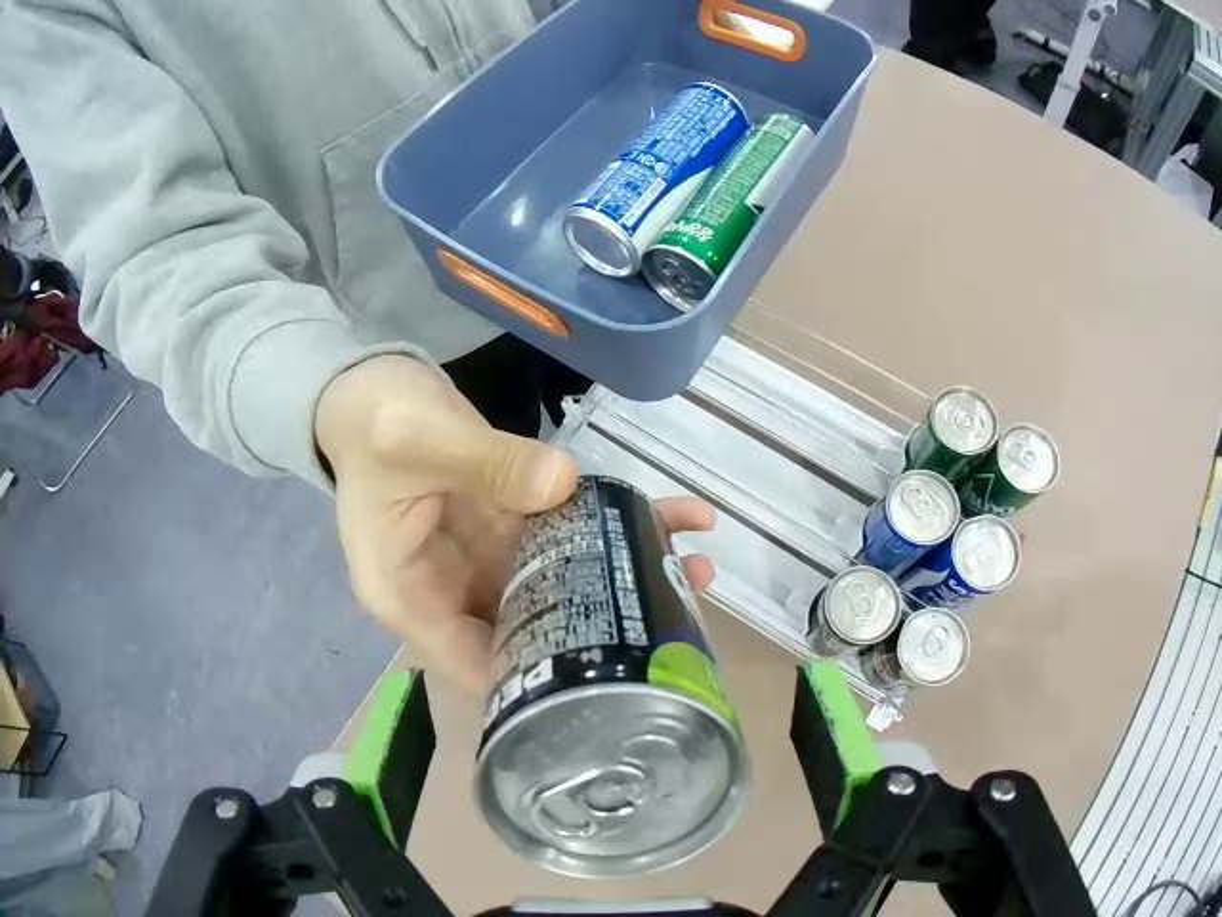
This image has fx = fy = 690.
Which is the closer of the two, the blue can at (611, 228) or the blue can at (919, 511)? blue can at (611, 228)
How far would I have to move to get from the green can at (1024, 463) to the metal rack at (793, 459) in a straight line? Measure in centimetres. 21.3
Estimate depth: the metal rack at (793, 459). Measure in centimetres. 59.1
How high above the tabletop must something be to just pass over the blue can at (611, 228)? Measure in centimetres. 29.7
